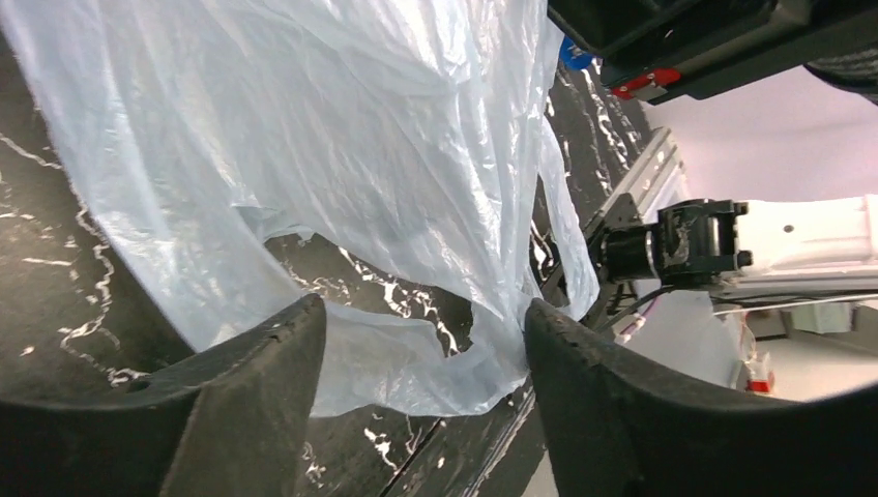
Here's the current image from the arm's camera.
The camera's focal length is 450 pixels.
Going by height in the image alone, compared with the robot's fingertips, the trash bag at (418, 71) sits higher.
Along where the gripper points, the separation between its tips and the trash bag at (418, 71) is 0.035 meters.
